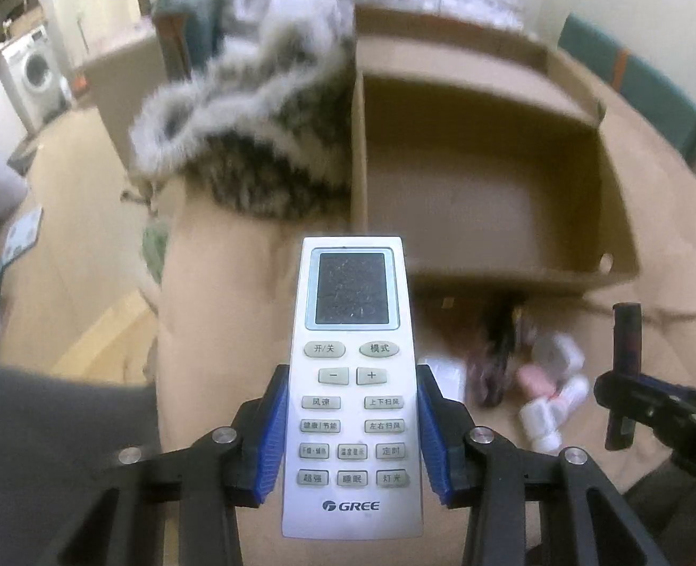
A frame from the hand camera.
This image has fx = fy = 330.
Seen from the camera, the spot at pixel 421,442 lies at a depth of 92 millimetres.
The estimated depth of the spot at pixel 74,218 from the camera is 953 millimetres.
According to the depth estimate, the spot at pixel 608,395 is 120 millimetres from the camera.
